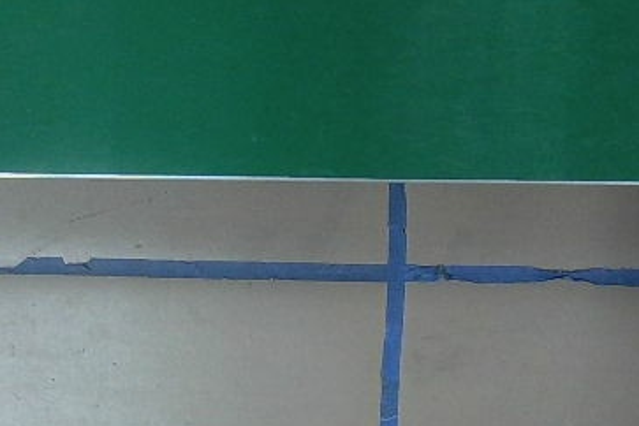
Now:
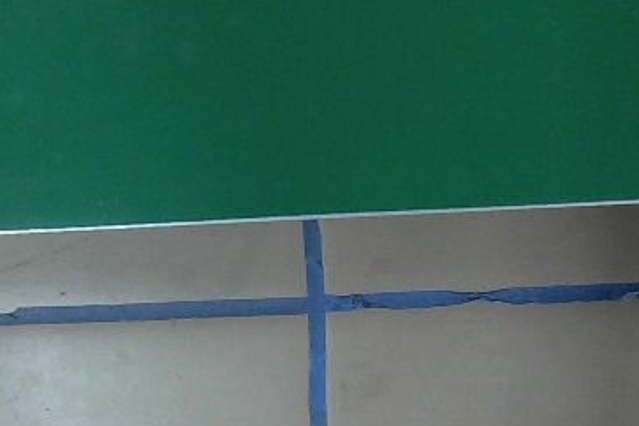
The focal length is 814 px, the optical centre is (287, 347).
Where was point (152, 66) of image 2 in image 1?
[263, 12]
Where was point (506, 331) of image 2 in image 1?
[587, 311]
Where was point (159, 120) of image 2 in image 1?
[266, 69]
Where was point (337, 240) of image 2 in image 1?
[422, 208]
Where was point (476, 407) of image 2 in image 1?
[551, 387]
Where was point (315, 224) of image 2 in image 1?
[401, 190]
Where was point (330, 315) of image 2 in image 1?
[409, 285]
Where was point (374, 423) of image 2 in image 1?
[446, 397]
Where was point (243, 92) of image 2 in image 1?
[355, 45]
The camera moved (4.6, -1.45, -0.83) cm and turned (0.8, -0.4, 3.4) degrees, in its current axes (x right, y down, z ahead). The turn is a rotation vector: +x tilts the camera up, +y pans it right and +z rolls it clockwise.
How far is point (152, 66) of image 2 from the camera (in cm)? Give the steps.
In image 1: (263, 12)
Lens distortion: small
Without the rotation = (263, 12) rotated by (-0.8, 0.4, -3.4) degrees = (249, 27)
Disparity in x = 249 - 152 = 97 px
Pixels from centre = 249 - 287 = -38 px
Depth = (focal length · move right - pixels from centre · move ahead) / disparity = (814 · 4.6 - (-38) · (-0.83)) / 97 = (3744.4 - 31.54) / 97 = 3712.86 / 97 = 38.3 cm
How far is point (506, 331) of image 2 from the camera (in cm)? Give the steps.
In image 1: (587, 311)
Lens distortion: small
Without the rotation = (587, 311) rotated by (-0.8, 0.4, -3.4) degrees = (591, 304)
Disparity in x = 591 - 506 = 85 px
Pixels from centre = 591 - 287 = 304 px
Depth = (focal length · move right - pixels from centre · move ahead) / disparity = (814 · 4.6 - 304 · (-0.83)) / 85 = (3744.4 - (-252.32)) / 85 = 3996.72 / 85 = 47.0 cm
